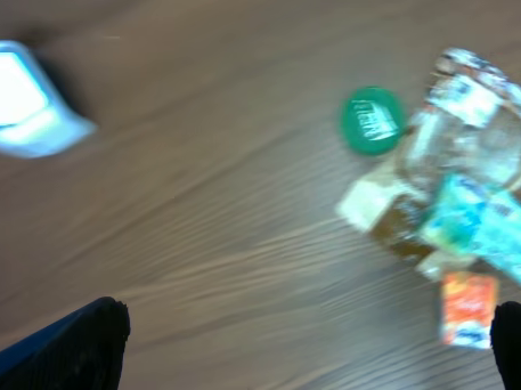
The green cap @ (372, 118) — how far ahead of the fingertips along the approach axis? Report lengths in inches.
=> around 10.8 in
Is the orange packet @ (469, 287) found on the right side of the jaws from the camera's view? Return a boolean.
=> true
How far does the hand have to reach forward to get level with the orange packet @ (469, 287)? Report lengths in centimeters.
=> around 23.5 cm
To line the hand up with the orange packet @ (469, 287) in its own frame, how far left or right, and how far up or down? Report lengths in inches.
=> 6.2 in right; 7.4 in down
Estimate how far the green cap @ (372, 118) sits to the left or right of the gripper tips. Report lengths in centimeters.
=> 5.0 cm right
